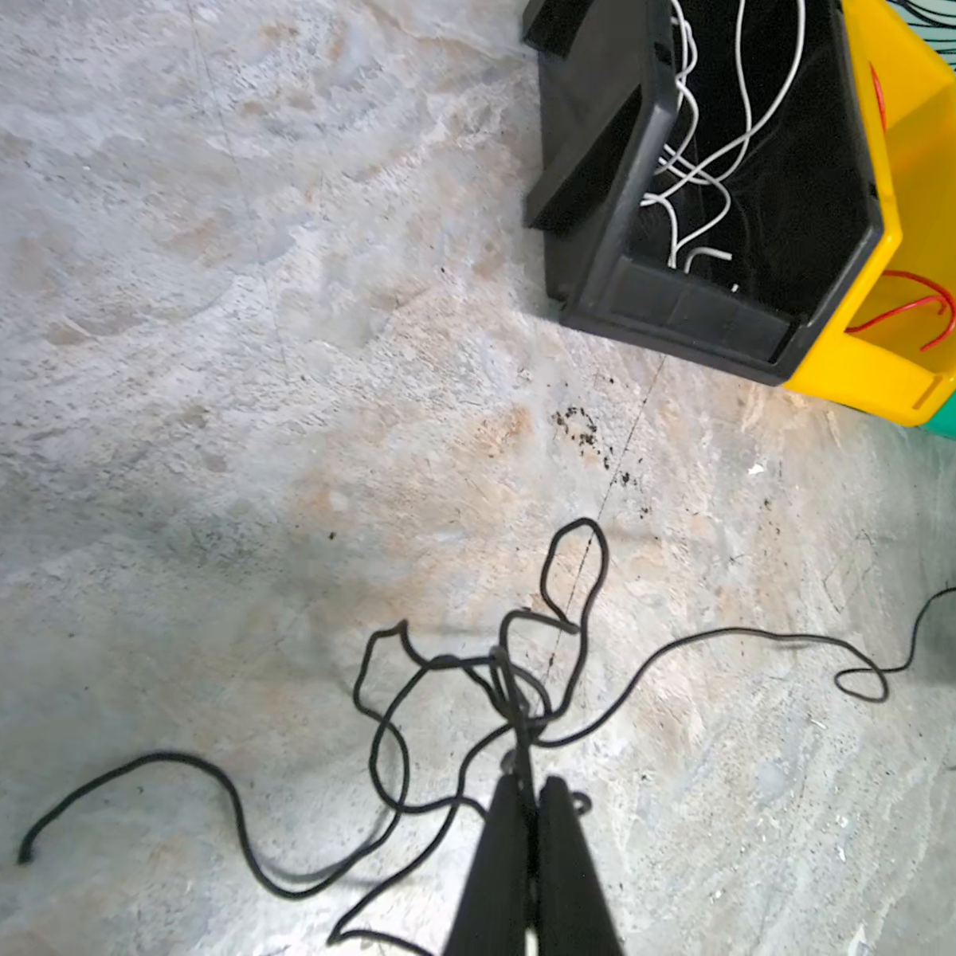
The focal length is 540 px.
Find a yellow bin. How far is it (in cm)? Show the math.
Location: (887, 370)
Endpoints: (890, 419), (944, 63)
Apparent size = √((944 - 890)² + (419 - 63)²) = 360 px
Real size ≈ 18.3 cm
Depth = focal length · real size / apparent size = 540 · 18.3 / 360 = 27.4 cm
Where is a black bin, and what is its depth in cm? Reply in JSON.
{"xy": [802, 230], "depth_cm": 23.1}
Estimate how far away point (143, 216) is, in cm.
15.4
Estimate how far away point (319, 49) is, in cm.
19.2
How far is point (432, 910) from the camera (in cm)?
15.6
